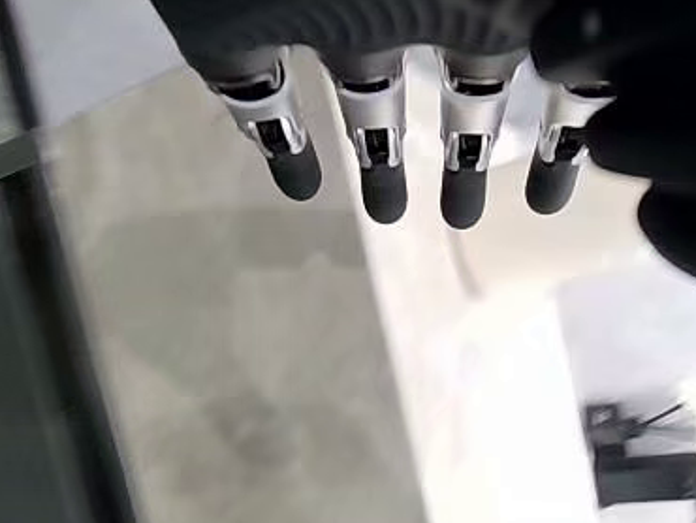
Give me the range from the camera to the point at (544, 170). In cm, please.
15.2 centimeters.
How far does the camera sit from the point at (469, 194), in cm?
Looks like 15.3 centimeters.
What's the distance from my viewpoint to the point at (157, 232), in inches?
12.9 inches.
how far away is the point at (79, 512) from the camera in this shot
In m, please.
It's roughly 0.398 meters from the lens.
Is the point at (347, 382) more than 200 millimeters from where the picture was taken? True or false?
true
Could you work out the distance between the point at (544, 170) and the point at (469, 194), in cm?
2.2 centimeters
